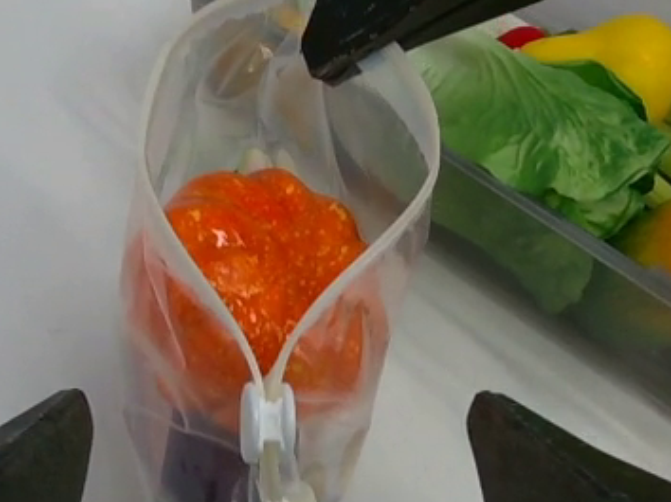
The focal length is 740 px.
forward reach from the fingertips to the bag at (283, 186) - 8.5 centimetres
